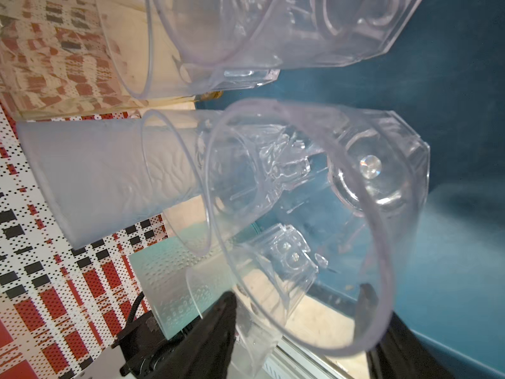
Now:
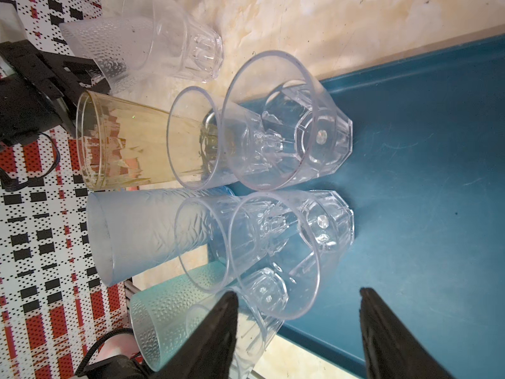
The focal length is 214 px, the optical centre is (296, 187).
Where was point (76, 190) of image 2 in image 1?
hidden
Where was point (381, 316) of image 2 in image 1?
on the gripper
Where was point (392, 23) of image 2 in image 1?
out of view
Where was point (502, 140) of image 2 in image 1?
out of view
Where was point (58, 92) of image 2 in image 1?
out of view
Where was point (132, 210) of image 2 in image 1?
[74, 146]
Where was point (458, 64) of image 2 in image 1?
out of view
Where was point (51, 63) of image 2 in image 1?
out of view
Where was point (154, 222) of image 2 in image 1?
[114, 162]
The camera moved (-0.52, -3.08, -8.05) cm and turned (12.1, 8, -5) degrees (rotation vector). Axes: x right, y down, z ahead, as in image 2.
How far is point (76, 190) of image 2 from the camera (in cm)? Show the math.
Match in image 1: hidden, so can't triangulate
Depth by eye ≈ 52.3 cm
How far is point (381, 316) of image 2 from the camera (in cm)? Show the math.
Match in image 1: it moves with the camera, so can't triangulate
Depth by eye ≈ 7.6 cm
